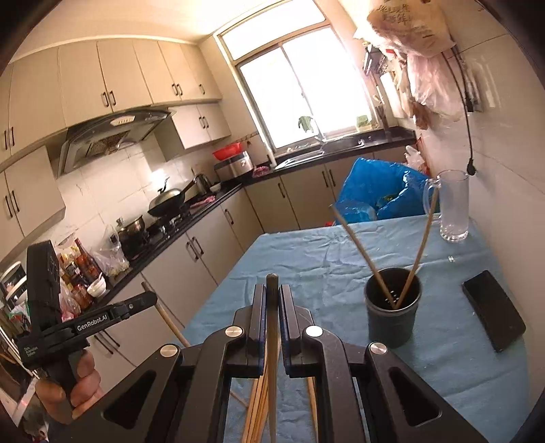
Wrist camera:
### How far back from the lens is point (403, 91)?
Its depth is about 59.9cm.

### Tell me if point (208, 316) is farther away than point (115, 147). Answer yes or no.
No.

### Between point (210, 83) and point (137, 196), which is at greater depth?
Point (210, 83) is further.

